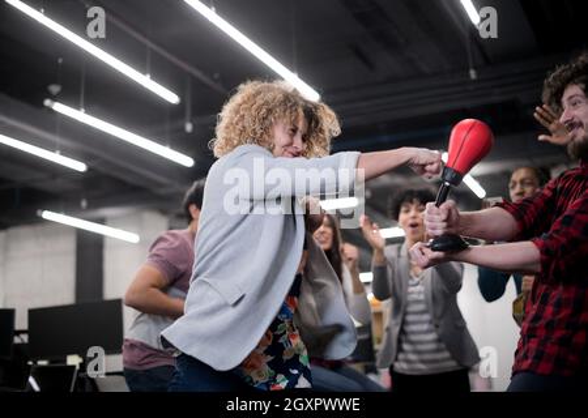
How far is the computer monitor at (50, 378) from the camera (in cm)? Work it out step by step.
Opposite edges: (29, 376), (77, 376)
Real size ≈ 27.7 cm
Size in pixels = 77 - 29 = 48 px
Focal length ≈ 720 px
Depth = focal length * real size / size in pixels = 720 * 27.7 / 48 = 415.5 cm
